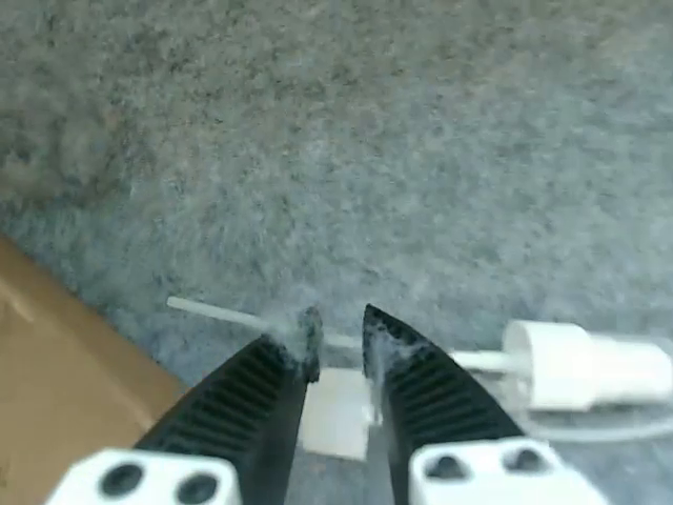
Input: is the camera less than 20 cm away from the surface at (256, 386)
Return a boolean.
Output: True
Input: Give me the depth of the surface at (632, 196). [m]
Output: Estimated at 0.143 m.
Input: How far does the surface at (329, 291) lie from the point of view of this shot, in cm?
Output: I'd estimate 14.8 cm.
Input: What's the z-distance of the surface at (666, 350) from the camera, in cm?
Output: 13.5 cm or so.
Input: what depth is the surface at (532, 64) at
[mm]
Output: The camera is 152 mm from the surface at (532, 64).
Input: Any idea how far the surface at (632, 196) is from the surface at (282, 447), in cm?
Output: That's roughly 12.3 cm.
